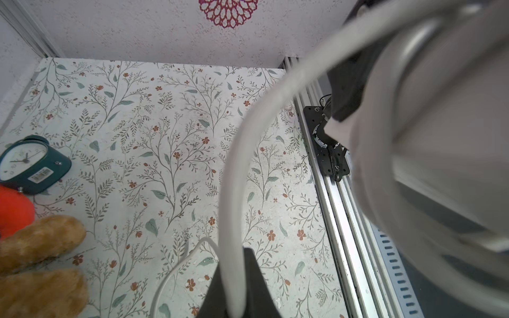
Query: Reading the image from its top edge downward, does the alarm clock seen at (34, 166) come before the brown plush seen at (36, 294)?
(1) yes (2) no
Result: (1)
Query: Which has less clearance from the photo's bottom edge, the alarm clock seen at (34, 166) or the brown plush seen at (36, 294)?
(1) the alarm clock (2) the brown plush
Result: (2)
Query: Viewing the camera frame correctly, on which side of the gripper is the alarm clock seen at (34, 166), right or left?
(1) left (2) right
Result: (1)
